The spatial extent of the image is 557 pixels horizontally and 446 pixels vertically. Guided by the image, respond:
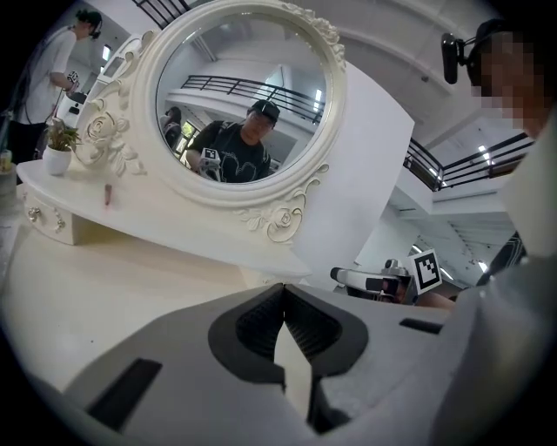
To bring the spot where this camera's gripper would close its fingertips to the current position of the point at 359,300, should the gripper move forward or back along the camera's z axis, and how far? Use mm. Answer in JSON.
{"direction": "back", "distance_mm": 43}

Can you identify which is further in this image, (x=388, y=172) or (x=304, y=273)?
(x=388, y=172)

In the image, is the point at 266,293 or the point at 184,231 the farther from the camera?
the point at 184,231

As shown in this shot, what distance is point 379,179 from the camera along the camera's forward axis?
628mm

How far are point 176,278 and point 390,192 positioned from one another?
984 mm

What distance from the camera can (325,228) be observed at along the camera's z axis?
68.4 cm

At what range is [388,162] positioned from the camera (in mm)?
612

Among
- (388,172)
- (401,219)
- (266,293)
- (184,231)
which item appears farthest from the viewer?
(401,219)

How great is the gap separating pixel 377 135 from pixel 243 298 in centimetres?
100.0

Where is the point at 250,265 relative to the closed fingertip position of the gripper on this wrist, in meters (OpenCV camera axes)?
(-0.069, 0.037, 0.149)

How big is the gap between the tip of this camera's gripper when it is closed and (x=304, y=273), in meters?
0.282

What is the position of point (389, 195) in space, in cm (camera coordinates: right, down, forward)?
(63.6, -15.0, 62.6)

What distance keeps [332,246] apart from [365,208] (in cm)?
27.9

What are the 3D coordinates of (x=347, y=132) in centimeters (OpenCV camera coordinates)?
(39.9, -52.3, 63.8)

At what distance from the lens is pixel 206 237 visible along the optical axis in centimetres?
26.1

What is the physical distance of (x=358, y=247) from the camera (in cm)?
66.3

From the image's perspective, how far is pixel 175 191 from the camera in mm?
229

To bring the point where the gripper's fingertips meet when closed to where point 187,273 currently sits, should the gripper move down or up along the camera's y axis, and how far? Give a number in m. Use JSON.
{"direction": "down", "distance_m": 0.057}

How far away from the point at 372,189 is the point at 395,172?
0.214 m

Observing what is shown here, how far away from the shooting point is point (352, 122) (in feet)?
2.061

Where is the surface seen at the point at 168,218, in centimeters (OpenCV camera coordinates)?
(-23.7, -0.7, 23.0)

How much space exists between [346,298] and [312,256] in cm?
65.5

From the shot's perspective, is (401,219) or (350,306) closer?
(350,306)

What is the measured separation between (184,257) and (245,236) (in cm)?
16.7

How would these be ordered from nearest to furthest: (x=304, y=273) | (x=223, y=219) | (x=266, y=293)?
(x=266, y=293), (x=223, y=219), (x=304, y=273)

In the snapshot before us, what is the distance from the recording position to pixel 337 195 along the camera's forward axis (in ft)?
2.197

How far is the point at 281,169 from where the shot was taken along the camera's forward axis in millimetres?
347
